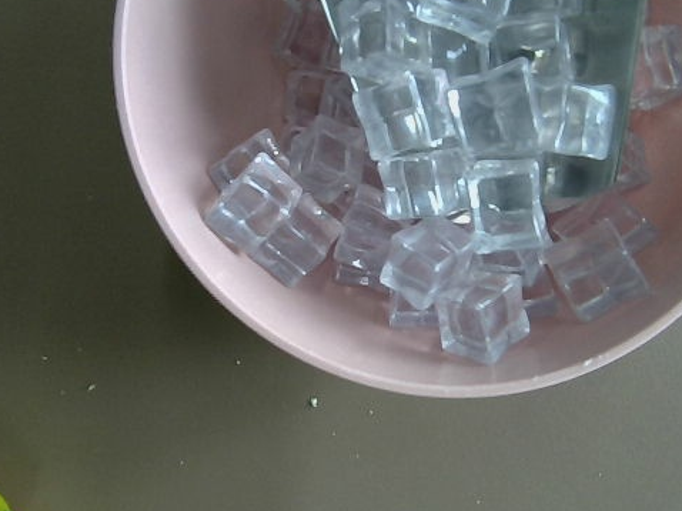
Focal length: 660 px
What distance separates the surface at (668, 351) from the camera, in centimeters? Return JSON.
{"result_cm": 28.9}

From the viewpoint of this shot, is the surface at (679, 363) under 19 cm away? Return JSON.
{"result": false}

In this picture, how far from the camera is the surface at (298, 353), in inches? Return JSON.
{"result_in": 7.6}

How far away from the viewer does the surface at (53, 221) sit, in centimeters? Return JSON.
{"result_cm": 29.5}

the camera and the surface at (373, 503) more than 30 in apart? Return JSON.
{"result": false}

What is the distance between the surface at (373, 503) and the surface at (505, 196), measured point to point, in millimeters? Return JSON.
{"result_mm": 162}

